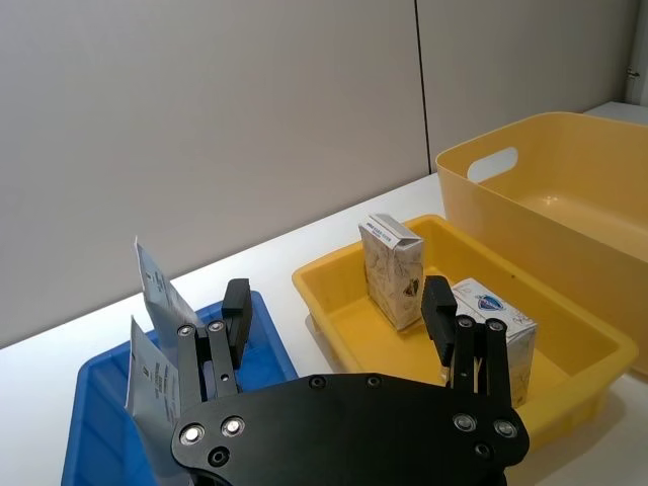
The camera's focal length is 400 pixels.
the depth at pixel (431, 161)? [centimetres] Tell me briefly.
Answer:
Relative to the camera, pixel (431, 161) sits at a depth of 69.9 cm.
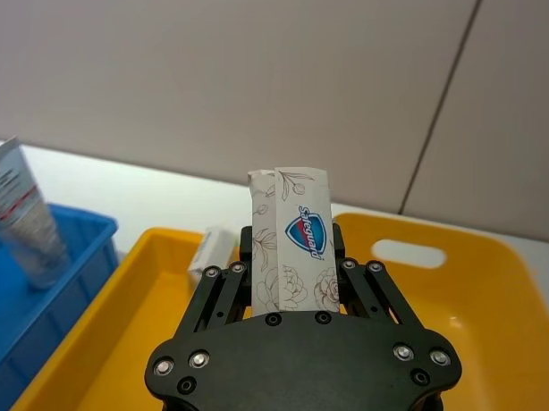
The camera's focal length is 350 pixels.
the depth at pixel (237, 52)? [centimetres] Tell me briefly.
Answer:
Relative to the camera, pixel (237, 52) sits at a depth of 44.4 cm.
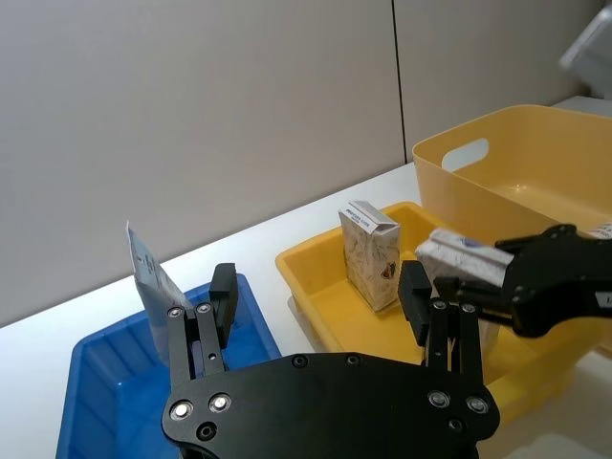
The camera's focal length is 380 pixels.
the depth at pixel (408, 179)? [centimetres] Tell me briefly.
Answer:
Relative to the camera, pixel (408, 179) sits at a depth of 66.3 cm.
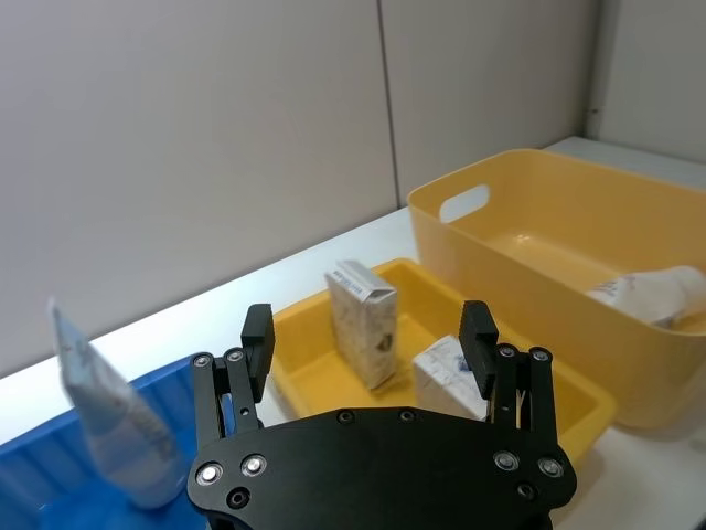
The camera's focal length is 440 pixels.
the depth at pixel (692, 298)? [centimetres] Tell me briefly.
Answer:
Relative to the camera, pixel (692, 298) sits at a depth of 37.4 cm.
